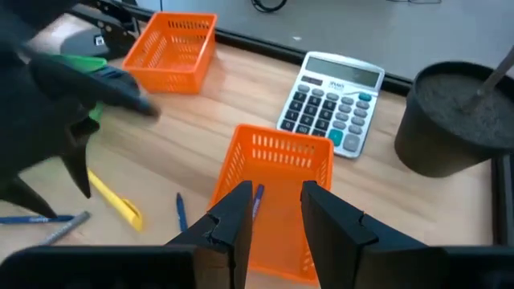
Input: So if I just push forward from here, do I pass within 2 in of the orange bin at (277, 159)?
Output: No.
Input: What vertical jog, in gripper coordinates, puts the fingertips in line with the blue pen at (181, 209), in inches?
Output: down 4.8
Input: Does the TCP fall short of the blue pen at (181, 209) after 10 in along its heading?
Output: No.
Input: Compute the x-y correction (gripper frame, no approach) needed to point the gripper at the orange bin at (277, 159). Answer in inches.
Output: right 0.7, then down 3.0
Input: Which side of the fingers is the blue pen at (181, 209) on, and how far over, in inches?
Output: left 3.9
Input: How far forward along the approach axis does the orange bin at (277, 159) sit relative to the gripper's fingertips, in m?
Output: 0.211
